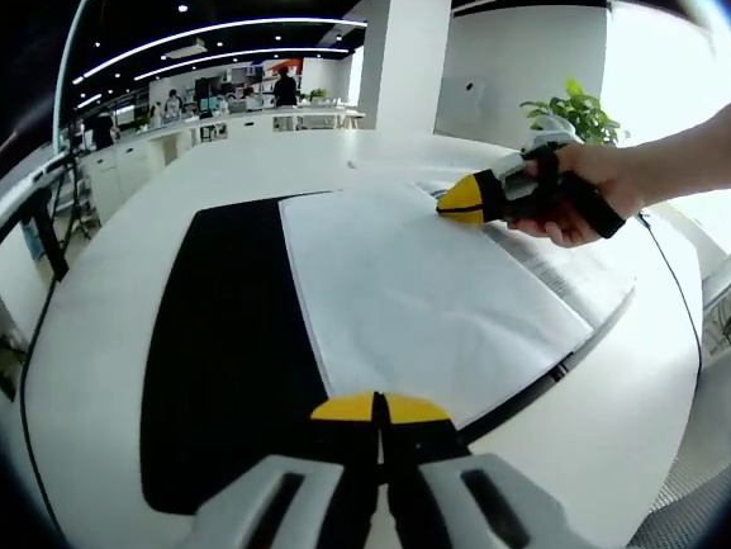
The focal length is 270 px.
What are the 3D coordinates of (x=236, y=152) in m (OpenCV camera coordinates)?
(-0.332, -0.306, 0.572)

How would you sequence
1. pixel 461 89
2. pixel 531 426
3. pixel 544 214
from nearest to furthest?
pixel 531 426
pixel 544 214
pixel 461 89

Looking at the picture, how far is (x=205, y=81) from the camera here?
3.60 metres

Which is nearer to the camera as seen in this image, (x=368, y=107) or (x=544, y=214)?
(x=544, y=214)

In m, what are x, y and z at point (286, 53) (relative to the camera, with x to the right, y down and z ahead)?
(-2.060, -5.503, 4.780)

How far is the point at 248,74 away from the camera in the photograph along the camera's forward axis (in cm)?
344.1

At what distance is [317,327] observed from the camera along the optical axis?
0.16 m

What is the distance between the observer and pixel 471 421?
108 mm

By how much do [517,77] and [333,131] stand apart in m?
2.65

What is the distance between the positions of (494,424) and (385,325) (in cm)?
8.6

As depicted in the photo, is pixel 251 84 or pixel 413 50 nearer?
pixel 413 50

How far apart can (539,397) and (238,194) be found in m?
0.40

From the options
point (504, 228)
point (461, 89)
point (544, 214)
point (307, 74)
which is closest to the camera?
point (544, 214)

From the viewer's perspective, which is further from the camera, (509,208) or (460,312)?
(509,208)

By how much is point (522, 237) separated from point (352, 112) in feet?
8.23

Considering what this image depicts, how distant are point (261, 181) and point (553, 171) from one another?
385 millimetres

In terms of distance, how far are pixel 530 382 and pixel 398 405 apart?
8.6 centimetres

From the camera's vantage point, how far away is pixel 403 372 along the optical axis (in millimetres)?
133

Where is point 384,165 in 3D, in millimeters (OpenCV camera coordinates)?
(35, -209, 481)

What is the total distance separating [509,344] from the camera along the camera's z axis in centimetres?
14.4

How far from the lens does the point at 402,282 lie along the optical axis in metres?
0.19

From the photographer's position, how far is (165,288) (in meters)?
0.17

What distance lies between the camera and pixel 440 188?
1.139 feet
